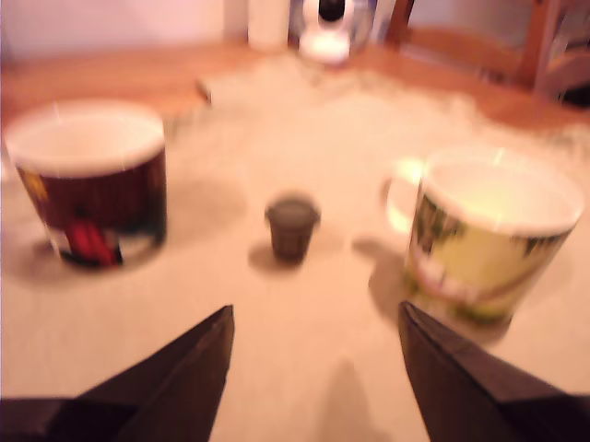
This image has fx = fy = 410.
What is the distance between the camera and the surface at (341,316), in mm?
242 millimeters.
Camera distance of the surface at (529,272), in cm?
21.7 centimeters.
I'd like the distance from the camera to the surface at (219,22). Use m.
0.699 meters.
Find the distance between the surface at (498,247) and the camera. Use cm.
20.6 centimeters.
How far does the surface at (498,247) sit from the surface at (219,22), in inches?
25.4 inches.
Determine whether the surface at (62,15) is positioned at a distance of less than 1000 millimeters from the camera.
Yes.
